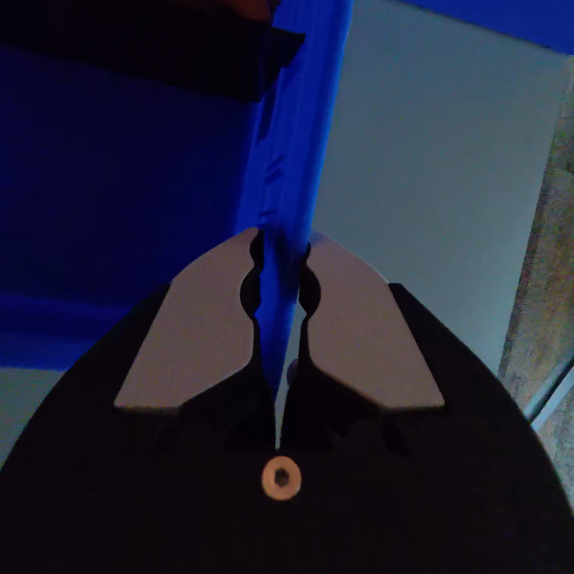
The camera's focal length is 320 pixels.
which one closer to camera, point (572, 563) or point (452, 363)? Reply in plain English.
Checking point (572, 563) against point (452, 363), the one with less depth is point (572, 563).
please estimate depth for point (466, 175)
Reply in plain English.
Relative to the camera, point (466, 175) sits at a depth of 22.5 centimeters.
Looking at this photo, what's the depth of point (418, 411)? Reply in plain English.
The depth of point (418, 411) is 6.6 centimeters.
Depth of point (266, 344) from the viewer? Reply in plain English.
Point (266, 344) has a depth from the camera of 12.8 centimeters.
